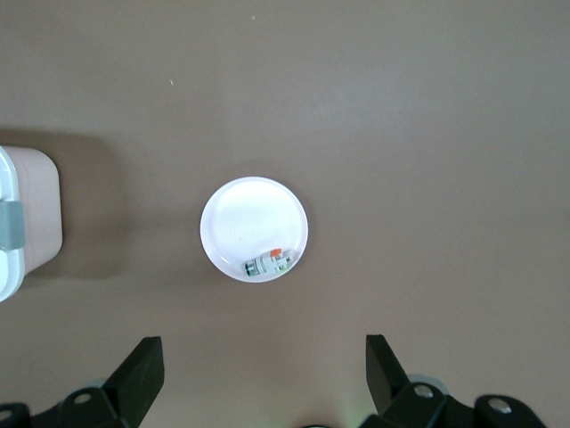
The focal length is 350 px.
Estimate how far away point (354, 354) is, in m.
0.650
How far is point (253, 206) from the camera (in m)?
0.596
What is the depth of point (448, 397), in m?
0.105
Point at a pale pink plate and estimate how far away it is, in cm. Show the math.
Pixel: (250, 215)
Opposite edges: (216, 191), (292, 267)
Size in pixels = √((292 - 216)² + (267 - 191)²) = 107 px
True size ≈ 18.4 cm
Depth = focal length × true size / size in pixels = 350 × 18.4 / 107 = 60.2 cm
